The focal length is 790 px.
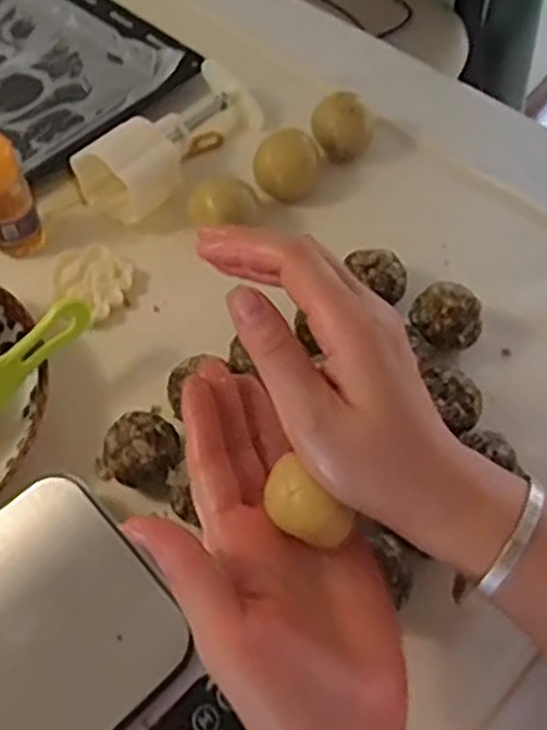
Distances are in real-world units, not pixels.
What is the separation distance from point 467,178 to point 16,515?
0.38 meters

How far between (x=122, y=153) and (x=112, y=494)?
0.720 feet

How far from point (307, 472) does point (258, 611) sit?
0.186ft

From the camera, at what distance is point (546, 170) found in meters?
0.60

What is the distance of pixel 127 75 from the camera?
624mm

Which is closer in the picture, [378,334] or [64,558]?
[378,334]

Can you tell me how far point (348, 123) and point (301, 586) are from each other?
348mm

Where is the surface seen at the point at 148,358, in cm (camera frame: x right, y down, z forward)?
(-7.9, -0.5, 49.8)

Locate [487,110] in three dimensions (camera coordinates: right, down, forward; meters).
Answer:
(0.170, -0.202, 0.615)

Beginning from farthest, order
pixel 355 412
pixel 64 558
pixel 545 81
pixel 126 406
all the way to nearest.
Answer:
pixel 545 81
pixel 126 406
pixel 64 558
pixel 355 412

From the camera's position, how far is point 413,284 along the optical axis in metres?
0.53

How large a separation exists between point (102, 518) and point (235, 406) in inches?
3.81

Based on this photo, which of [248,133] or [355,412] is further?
[248,133]

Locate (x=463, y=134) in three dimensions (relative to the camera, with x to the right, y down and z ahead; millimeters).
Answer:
(153, -185, 623)

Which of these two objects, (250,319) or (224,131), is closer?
(250,319)

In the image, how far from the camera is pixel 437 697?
0.40 meters

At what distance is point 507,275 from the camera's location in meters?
0.52

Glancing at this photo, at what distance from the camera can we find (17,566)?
15.45 inches

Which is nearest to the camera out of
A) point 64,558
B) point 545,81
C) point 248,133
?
point 64,558

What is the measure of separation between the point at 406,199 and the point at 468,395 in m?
0.18

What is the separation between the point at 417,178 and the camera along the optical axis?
0.56 meters

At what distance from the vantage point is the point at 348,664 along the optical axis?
30.9 cm

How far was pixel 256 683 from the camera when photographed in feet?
0.94
